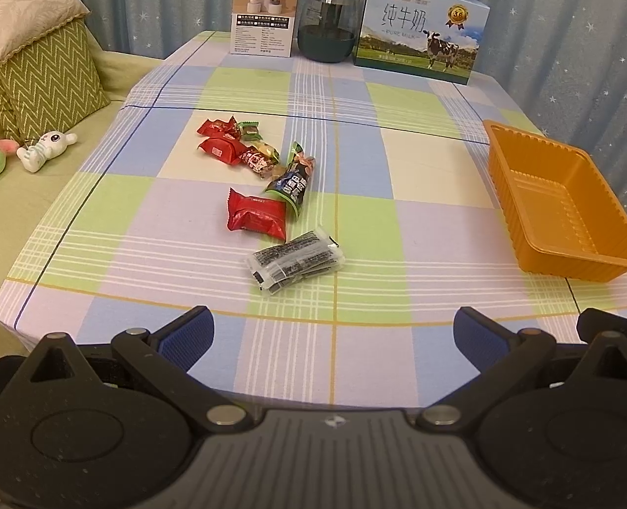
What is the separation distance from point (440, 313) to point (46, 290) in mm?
394

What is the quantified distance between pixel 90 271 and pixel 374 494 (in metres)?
0.364

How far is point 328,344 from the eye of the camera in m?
0.313

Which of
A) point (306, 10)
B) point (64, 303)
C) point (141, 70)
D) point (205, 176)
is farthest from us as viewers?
point (141, 70)

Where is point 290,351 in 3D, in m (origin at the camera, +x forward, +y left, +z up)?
(0.305, 0.020, -0.082)

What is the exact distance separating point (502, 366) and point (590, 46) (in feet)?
3.674

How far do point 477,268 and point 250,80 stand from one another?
50.9 centimetres

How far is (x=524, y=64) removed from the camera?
0.815 meters

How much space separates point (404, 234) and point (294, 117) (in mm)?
273

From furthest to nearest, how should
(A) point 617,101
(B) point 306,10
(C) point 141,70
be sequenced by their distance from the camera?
(C) point 141,70 → (A) point 617,101 → (B) point 306,10

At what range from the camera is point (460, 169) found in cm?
51.1

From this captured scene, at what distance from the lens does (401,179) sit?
477 mm

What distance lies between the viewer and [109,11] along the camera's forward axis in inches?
42.19

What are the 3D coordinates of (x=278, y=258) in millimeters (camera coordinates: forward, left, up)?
(339, 32, -4)

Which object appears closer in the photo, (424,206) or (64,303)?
(64,303)

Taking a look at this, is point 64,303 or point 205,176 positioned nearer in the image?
point 64,303

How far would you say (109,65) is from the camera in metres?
1.085

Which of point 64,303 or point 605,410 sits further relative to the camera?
point 64,303

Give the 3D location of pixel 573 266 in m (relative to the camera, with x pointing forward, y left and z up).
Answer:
(0.353, -0.301, -0.021)

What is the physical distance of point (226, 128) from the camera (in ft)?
1.528

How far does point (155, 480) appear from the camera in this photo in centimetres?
4.5

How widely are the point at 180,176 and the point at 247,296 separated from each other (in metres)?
0.194

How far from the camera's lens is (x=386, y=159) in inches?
19.71
